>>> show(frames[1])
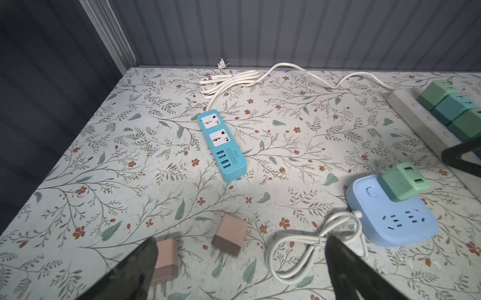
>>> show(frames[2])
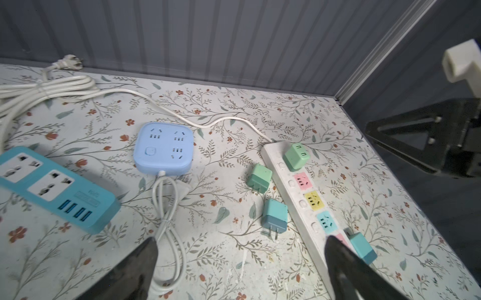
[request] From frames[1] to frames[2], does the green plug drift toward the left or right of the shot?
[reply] left
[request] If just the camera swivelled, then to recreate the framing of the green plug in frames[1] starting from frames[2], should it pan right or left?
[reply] left
